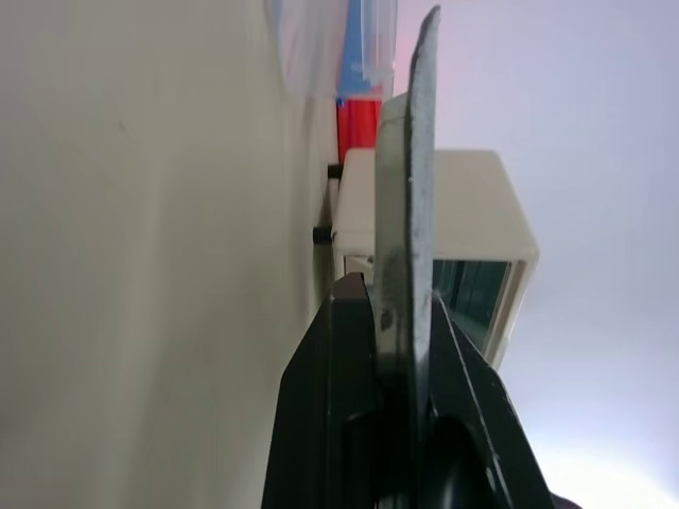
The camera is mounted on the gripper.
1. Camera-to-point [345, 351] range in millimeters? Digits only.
65
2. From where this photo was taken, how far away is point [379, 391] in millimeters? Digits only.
60
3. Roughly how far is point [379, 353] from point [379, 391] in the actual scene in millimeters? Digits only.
6
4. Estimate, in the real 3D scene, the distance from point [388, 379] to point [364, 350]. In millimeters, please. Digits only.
6
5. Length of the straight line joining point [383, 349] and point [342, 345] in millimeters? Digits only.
7
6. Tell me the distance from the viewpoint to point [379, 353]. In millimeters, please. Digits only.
63
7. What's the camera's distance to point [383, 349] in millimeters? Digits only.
63
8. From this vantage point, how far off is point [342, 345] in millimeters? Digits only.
66
